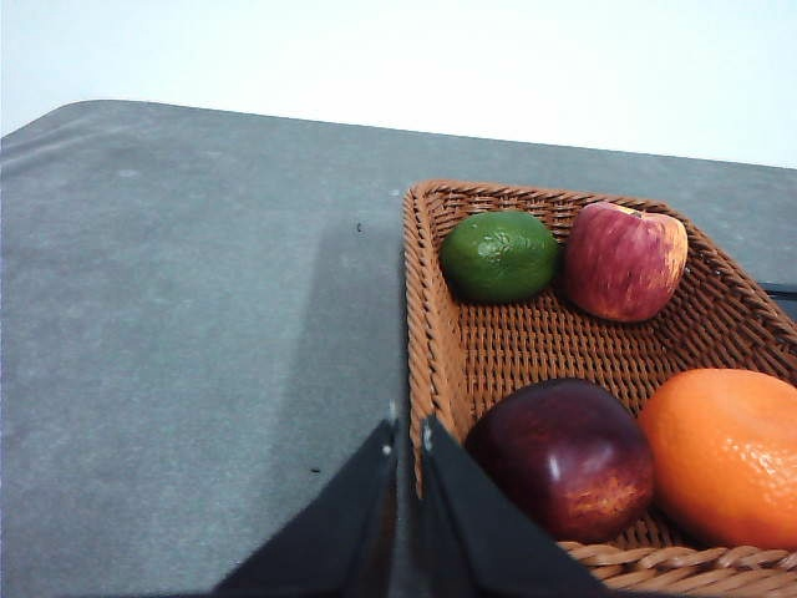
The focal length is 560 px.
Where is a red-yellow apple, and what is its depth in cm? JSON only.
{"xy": [624, 262], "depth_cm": 32.9}
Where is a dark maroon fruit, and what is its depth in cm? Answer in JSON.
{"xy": [564, 455], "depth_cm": 19.2}
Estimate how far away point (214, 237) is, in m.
0.429
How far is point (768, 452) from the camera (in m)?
0.200
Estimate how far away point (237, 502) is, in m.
0.239
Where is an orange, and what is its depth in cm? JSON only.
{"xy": [729, 455], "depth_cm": 20.4}
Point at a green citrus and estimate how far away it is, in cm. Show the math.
Position in the image: (498, 257)
Edge pixels: (497, 211), (503, 303)
Apparent span = √((503 - 497)² + (303 - 211)²) = 92 px
Actual span ≈ 5.8 cm
Distance from the camera = focal length · actual span / apparent span = 560 · 5.8 / 92 = 35.3 cm
